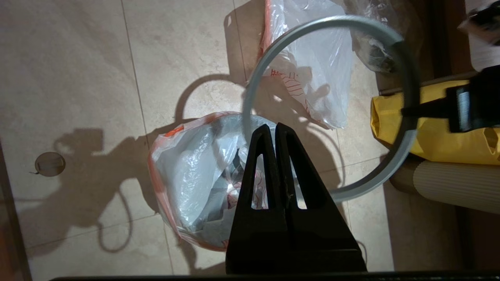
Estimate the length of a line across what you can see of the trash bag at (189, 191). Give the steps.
Actual size ≈ 22.0 cm
Opposite edges: (180, 237), (206, 115)
Size in the image = sqrt((206 - 180)^2 + (237 - 115)^2) = 125 px
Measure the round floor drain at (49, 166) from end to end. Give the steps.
Actual size ≈ 5.8 cm
Opposite edges: (48, 152), (51, 176)
Size in the image = sqrt((51 - 48)^2 + (176 - 152)^2) = 24 px
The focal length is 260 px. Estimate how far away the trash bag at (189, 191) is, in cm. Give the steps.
Distance from the camera = focal length * actual size / size in the image = 260 * 22.0 / 125 = 45.8 cm
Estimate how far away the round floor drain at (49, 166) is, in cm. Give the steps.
Distance from the camera = focal length * actual size / size in the image = 260 * 5.8 / 24 = 62.8 cm
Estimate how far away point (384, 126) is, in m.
0.888
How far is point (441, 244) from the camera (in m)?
1.067
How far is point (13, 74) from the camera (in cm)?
59.7
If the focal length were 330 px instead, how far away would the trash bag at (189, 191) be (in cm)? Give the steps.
Distance from the camera = focal length * actual size / size in the image = 330 * 22.0 / 125 = 58.1 cm
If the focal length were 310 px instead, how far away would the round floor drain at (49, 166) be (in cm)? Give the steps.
Distance from the camera = focal length * actual size / size in the image = 310 * 5.8 / 24 = 74.9 cm
